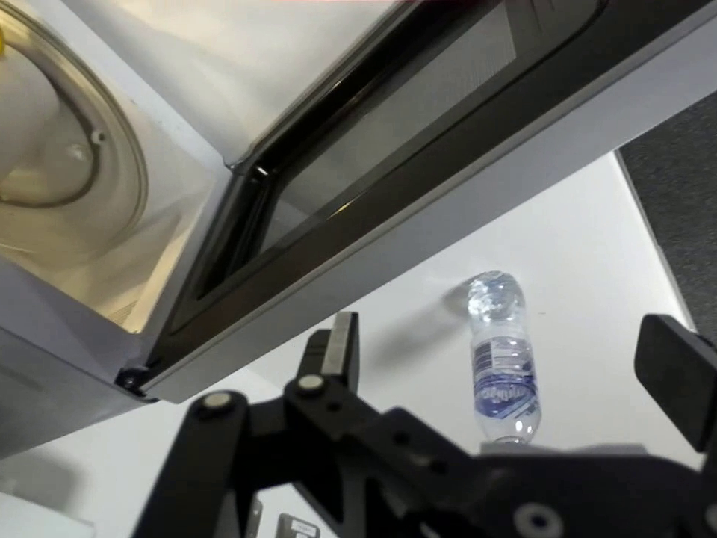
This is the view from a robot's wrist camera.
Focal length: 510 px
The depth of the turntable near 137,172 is 45.5 centimetres.
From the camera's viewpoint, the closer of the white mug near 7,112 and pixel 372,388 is the white mug near 7,112.
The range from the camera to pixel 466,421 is 84.5 centimetres.
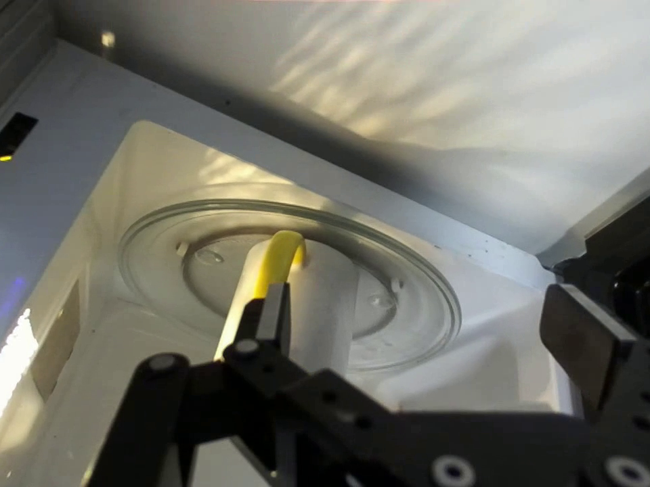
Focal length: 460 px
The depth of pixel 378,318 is 37.8 centimetres.
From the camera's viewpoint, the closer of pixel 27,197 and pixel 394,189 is pixel 27,197.
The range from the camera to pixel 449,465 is 7.3 centimetres.
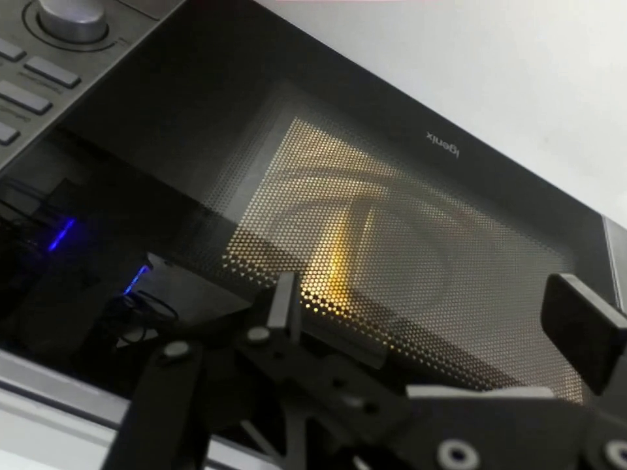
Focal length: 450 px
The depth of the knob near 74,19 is 22.9 centimetres.
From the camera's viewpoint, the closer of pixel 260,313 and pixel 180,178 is pixel 260,313.
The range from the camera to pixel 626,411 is 7.9 centimetres.
